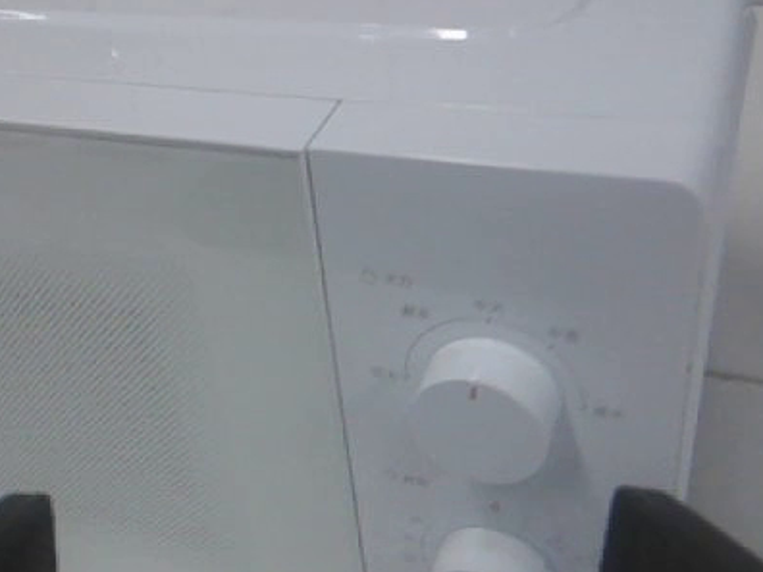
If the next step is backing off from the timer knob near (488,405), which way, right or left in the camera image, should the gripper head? left
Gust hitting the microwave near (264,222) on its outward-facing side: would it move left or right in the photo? right
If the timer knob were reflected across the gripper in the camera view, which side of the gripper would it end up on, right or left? left
